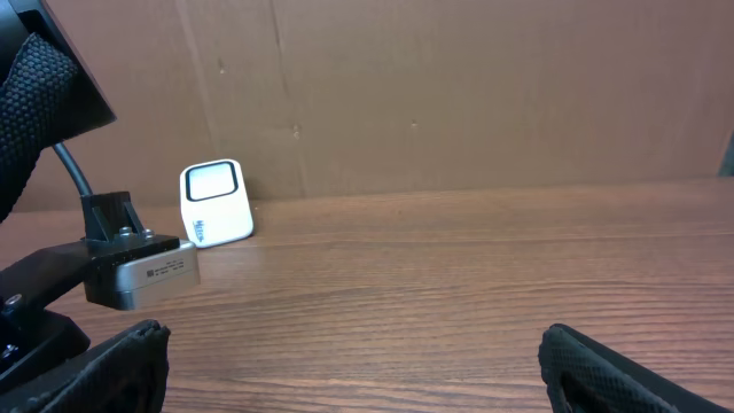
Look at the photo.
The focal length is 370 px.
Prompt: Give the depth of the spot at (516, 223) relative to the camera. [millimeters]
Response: 509

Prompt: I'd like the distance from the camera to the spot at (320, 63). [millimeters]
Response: 562

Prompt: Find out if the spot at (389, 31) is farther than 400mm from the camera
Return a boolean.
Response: True

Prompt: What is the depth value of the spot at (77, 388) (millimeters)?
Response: 65

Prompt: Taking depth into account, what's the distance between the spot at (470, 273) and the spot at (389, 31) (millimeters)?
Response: 356

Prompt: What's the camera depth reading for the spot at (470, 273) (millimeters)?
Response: 417

